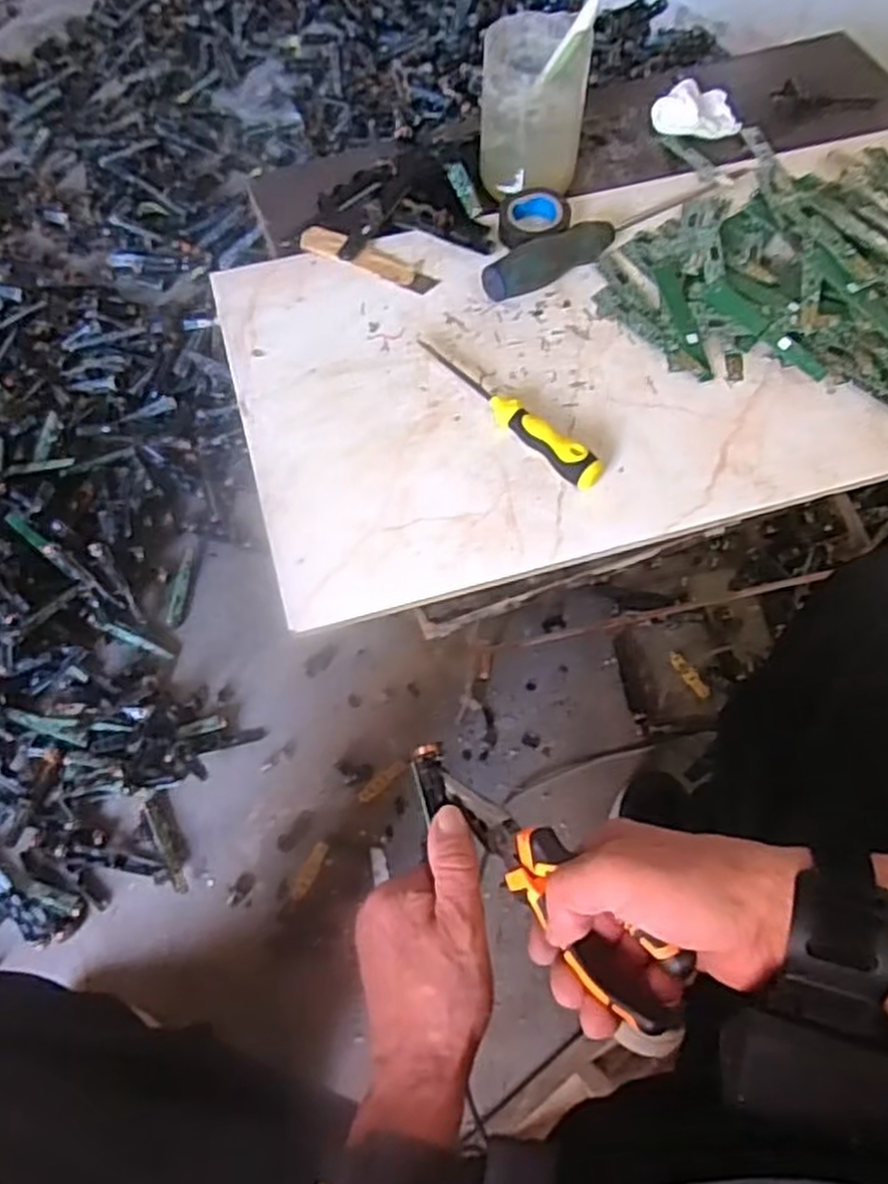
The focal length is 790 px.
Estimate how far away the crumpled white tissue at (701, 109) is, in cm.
65.1
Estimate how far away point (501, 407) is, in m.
0.484
